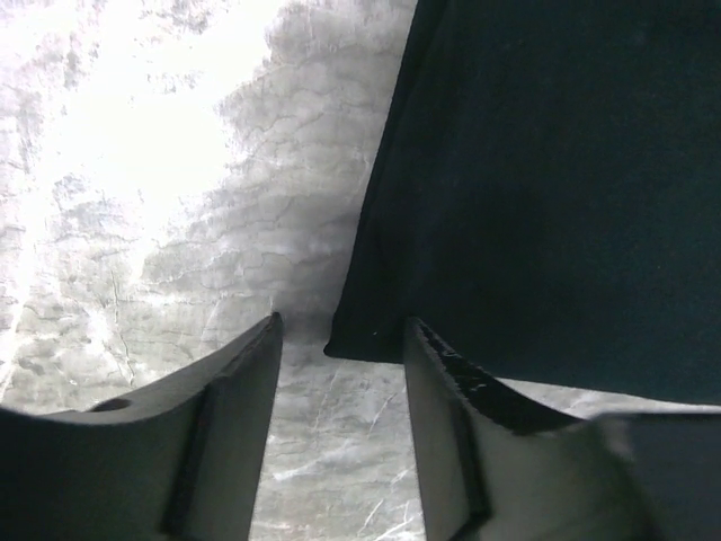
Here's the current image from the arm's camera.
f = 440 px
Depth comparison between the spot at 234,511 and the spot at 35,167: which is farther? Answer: spot at 35,167
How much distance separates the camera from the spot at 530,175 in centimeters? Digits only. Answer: 12.4
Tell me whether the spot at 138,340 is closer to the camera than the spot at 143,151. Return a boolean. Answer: false
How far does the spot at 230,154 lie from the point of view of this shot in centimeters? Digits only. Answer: 12.1
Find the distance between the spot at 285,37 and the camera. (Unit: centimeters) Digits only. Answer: 10.8
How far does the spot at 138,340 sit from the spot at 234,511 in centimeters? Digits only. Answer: 7.8
